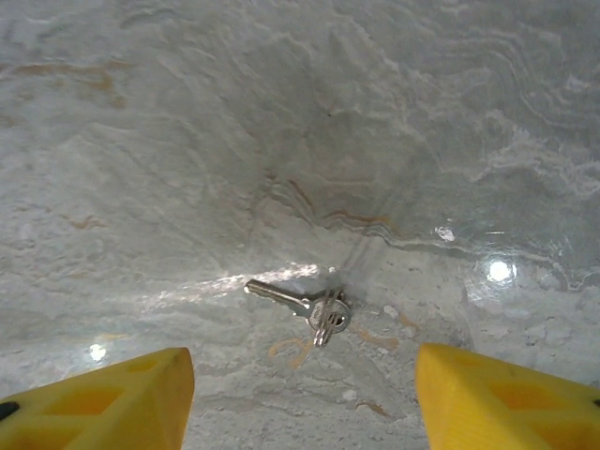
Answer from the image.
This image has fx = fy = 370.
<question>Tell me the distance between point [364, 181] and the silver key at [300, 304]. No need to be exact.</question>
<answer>5 cm</answer>
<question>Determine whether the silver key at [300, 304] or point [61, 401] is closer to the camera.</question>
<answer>Point [61, 401]</answer>
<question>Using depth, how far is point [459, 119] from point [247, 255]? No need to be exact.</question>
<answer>8 cm</answer>
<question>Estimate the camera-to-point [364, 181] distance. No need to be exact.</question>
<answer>12 cm</answer>
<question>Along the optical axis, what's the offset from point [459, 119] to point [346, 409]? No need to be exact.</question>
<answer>3 cm</answer>
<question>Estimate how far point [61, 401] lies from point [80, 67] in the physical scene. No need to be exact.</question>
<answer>10 cm</answer>
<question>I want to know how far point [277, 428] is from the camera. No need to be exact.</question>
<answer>15 cm</answer>
